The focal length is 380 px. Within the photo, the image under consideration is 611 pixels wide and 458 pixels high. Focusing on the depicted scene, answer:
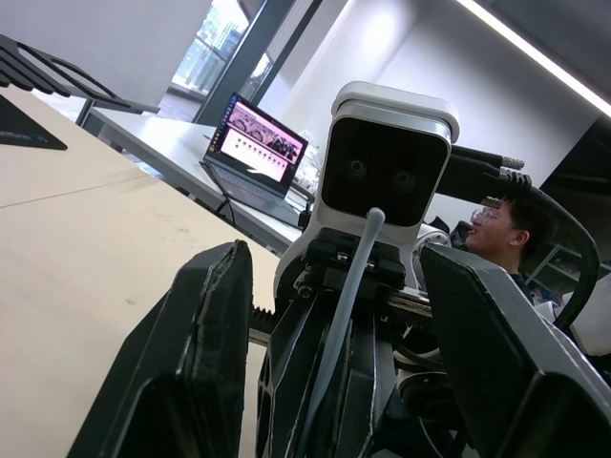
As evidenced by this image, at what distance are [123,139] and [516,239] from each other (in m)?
1.047

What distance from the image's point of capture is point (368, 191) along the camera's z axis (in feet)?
0.448

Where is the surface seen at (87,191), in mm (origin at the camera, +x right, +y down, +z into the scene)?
(-266, -45, 463)

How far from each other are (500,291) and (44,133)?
64.0 cm

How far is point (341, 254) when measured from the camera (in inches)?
5.23

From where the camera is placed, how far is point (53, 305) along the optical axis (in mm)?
272

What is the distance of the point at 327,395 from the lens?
8.1 cm

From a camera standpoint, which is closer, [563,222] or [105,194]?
[563,222]

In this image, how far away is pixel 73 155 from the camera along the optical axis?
536 mm

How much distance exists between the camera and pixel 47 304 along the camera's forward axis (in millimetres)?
270

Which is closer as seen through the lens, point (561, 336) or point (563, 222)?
point (561, 336)

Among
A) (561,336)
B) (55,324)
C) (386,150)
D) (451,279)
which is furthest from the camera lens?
(55,324)

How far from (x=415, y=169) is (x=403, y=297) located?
4.4 centimetres

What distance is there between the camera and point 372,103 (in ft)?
0.416

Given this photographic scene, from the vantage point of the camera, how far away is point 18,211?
0.344m

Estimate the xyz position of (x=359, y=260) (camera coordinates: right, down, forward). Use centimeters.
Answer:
(1.7, 1.0, 11.3)

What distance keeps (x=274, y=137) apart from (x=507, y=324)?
1219mm
